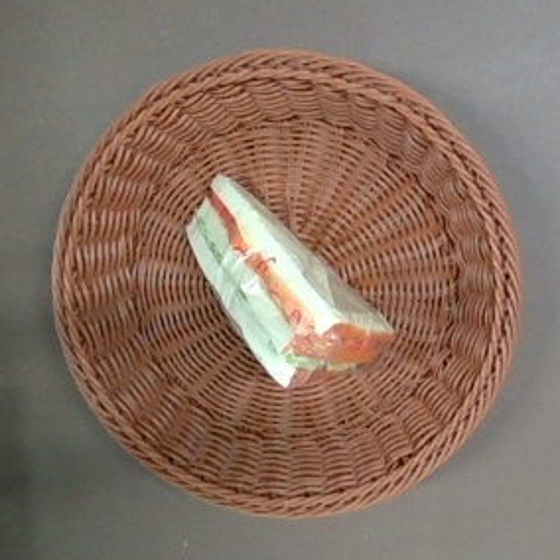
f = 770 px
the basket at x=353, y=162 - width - 290 millimeters
